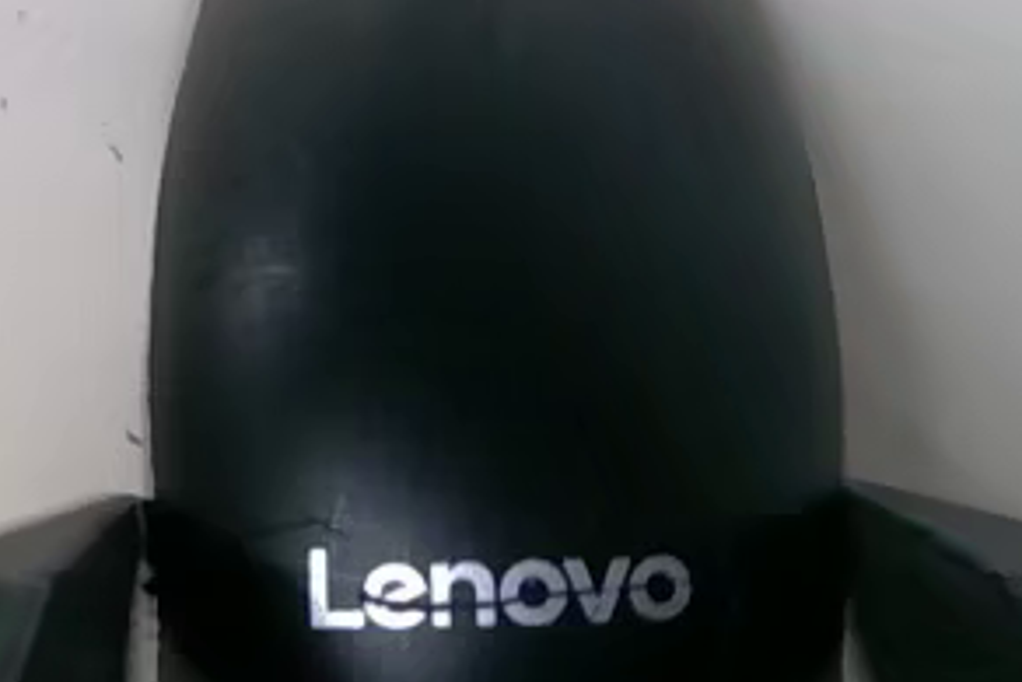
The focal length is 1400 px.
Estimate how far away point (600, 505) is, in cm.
9.7
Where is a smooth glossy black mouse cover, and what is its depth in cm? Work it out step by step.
Location: (498, 403)
Edges: (152, 451), (838, 451)
Size in pixels = 838 - 152 = 686 px
Real size ≈ 5.3 cm
Distance = focal length * real size / size in pixels = 1400 * 5.3 / 686 = 10.8 cm
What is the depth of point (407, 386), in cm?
10.0
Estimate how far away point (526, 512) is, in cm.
9.7
